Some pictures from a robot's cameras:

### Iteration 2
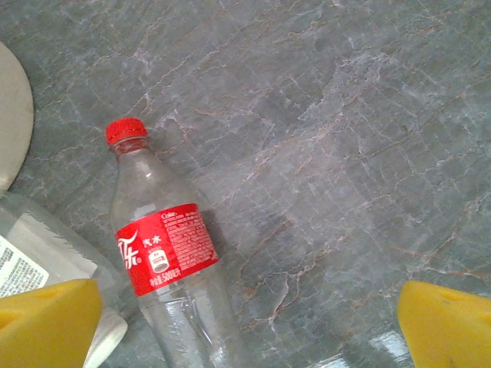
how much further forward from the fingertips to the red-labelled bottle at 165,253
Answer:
8.1cm
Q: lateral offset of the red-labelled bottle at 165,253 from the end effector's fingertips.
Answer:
left by 5.3cm

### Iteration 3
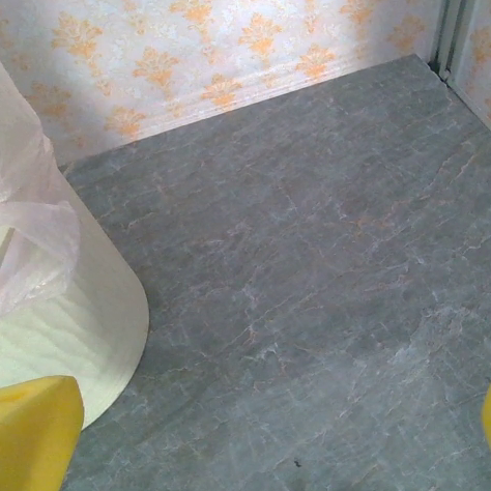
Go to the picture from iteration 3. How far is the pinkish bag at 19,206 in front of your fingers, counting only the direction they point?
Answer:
13.9cm
